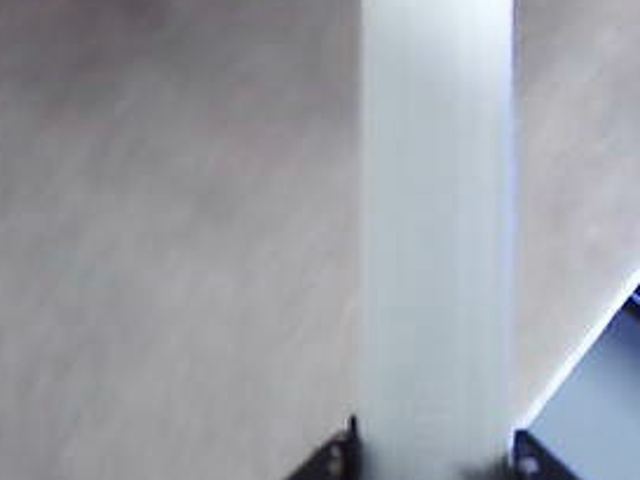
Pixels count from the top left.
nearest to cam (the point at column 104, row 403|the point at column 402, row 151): The point at column 402, row 151
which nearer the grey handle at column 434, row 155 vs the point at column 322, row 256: The grey handle at column 434, row 155
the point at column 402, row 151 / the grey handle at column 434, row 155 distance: 0.004 m
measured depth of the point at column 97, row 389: 0.279 m
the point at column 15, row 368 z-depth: 0.282 m
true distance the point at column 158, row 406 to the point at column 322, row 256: 0.059 m
